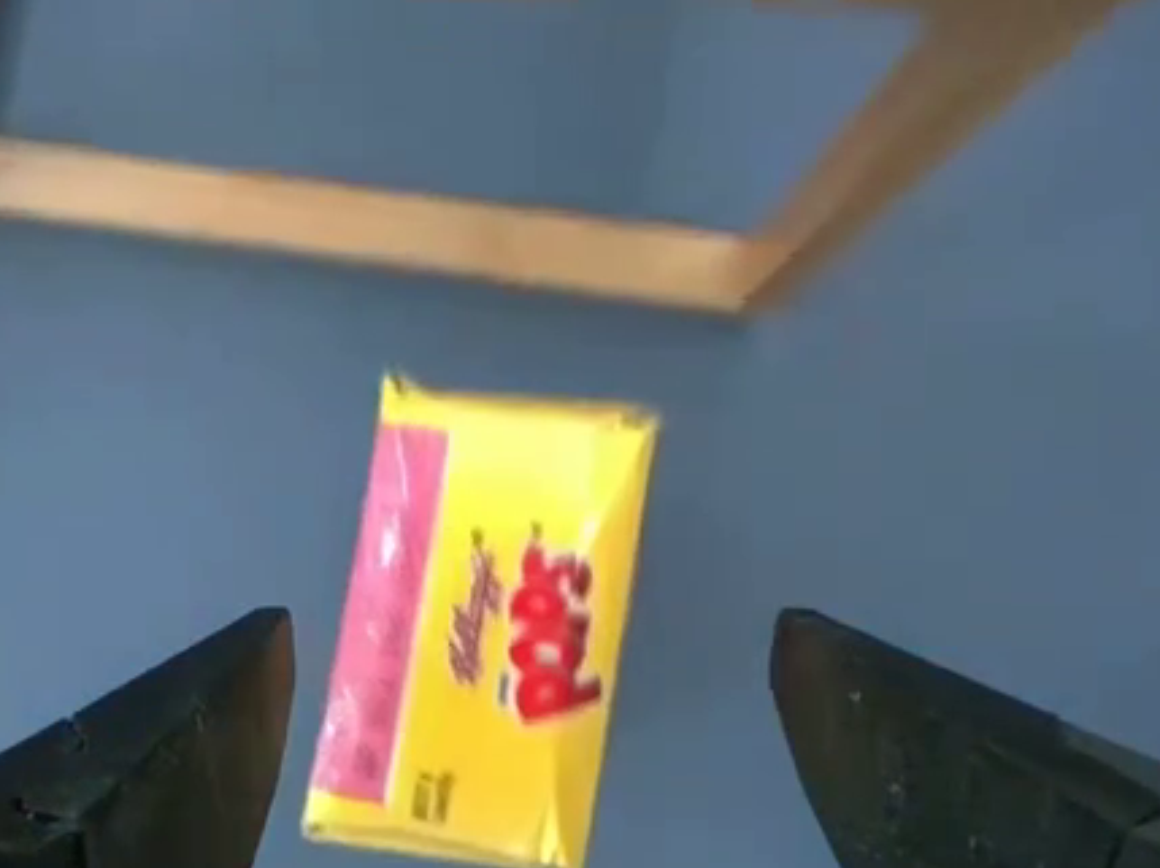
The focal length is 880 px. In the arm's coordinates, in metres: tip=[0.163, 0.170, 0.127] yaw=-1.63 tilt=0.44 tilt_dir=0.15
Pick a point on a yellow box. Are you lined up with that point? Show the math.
Yellow box: at (490, 634)
Going straight down, the gripper lands at: (537, 637)
Offset right in the image ≈ -0.006 m
Offset up in the image ≈ 0.001 m
Image right, in the arm's axes = (cos(yaw), sin(yaw)) = (cos(-1.63), sin(-1.63)) = (-0.059, -0.998)
Image up, in the arm's axes = (-sin(yaw), cos(yaw)) = (0.998, -0.059)
Move = offset right * image right + offset up * image up = -0.006 * (-0.059, -0.998) + 0.001 * (0.998, -0.059) = (0.001, 0.006) m
Target = tip + move = (0.163, 0.170) + (0.001, 0.006) = (0.164, 0.176) m
Length of the move = sqrt(0.001^2 + 0.006^2) = 0.006 m
Lined up (within 0.02 m)? 0.006 < 0.02, so yes
